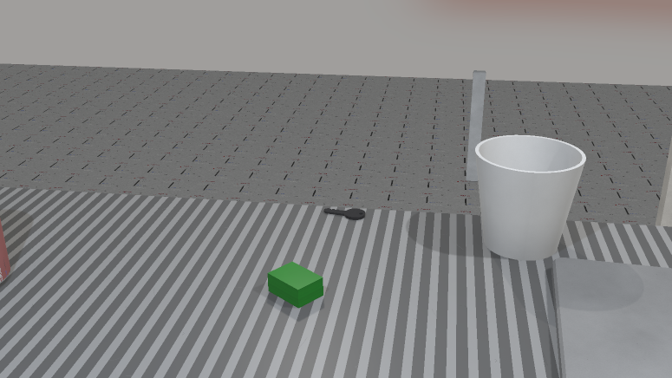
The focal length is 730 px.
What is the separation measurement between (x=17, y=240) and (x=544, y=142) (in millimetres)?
477

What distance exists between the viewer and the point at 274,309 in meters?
0.545

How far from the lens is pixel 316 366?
482mm

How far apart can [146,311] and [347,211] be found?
0.225m

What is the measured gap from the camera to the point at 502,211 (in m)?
0.596

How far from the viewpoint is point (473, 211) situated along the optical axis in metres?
2.917

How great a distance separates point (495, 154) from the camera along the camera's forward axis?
64.3 cm

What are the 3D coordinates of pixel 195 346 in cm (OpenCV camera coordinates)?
(-9.7, 10.9, 50.4)

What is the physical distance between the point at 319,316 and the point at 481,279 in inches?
5.47

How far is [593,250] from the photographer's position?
0.627 meters

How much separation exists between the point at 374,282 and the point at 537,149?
195mm

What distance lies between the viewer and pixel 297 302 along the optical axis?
21.46 inches

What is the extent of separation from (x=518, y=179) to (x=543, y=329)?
0.120m

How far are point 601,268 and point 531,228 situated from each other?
0.203 ft

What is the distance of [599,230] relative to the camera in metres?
0.663

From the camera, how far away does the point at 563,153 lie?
0.629 meters

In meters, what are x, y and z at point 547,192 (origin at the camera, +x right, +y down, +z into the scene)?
(0.168, 0.003, 0.576)

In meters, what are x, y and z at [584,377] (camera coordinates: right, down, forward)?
(0.154, 0.117, 0.451)
